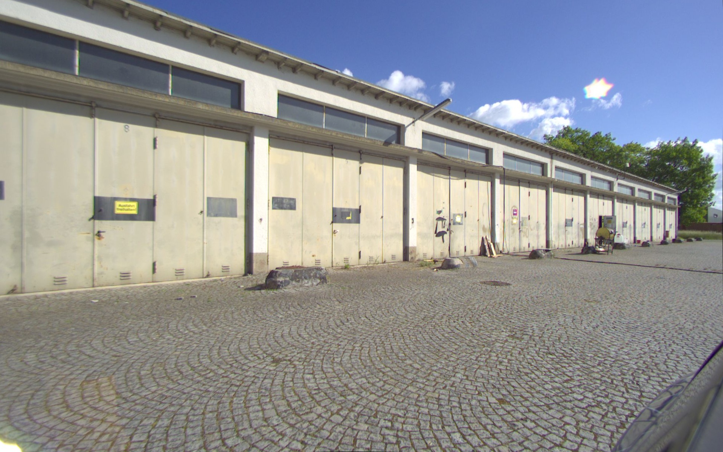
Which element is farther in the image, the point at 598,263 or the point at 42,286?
the point at 598,263

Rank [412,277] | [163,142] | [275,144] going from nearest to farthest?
[163,142] → [412,277] → [275,144]

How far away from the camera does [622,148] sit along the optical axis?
1937 inches

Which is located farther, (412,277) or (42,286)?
(412,277)

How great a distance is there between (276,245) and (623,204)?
31.5 metres

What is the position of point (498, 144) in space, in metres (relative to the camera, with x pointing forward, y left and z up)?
(17.42, -6.60, 3.48)

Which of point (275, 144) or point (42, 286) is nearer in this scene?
point (42, 286)

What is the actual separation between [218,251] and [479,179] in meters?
11.9

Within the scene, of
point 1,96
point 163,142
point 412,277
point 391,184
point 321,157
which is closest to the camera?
point 1,96

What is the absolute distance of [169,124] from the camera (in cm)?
845

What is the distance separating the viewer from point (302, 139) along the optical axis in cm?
1068

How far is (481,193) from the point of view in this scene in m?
16.8

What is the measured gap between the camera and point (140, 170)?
26.5 feet

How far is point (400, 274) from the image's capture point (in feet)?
32.6

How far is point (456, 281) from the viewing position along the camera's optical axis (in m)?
9.10

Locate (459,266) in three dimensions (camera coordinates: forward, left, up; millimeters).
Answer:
(11448, -3145, -1309)

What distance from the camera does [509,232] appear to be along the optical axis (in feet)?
60.3

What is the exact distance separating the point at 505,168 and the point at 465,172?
259cm

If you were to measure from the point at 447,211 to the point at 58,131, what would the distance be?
12.4 m

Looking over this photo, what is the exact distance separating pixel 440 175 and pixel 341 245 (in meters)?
5.58

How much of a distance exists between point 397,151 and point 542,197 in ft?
38.9

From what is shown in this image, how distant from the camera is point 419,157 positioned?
14.1m

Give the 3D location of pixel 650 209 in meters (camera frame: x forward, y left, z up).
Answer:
(36.02, -28.33, 1.16)
